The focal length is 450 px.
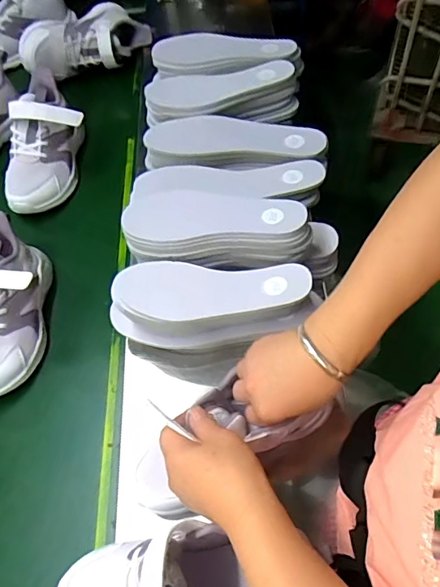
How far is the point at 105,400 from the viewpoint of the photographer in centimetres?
51.3

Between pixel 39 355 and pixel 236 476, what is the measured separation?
0.342 m

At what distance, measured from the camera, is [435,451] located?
0.243 meters

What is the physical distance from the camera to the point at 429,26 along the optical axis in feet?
4.530

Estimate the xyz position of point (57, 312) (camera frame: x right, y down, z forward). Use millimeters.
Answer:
(-200, 29, 579)

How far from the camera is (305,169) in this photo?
23.71 inches

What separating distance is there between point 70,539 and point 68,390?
0.160 meters

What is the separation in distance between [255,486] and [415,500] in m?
0.099

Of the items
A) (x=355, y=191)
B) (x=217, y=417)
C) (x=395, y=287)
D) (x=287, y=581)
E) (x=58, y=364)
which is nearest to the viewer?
(x=287, y=581)

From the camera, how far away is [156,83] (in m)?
0.739

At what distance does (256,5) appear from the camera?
42.42 inches

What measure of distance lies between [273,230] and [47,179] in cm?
37.4

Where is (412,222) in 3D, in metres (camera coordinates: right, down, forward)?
(0.131, -0.046, 0.305)

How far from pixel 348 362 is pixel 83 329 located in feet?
1.178

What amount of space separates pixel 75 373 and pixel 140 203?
209mm

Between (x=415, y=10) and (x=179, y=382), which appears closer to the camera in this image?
(x=179, y=382)

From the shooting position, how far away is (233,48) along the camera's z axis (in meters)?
0.735

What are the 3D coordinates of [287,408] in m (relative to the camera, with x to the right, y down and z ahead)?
(0.052, 0.089, 0.333)

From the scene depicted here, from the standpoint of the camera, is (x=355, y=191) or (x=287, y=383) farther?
(x=355, y=191)

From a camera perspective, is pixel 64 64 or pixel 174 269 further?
pixel 64 64

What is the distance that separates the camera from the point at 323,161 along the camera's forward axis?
614mm

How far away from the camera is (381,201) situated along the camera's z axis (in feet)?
5.455

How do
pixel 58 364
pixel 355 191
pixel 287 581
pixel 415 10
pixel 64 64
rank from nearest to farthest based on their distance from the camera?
pixel 287 581
pixel 58 364
pixel 64 64
pixel 415 10
pixel 355 191
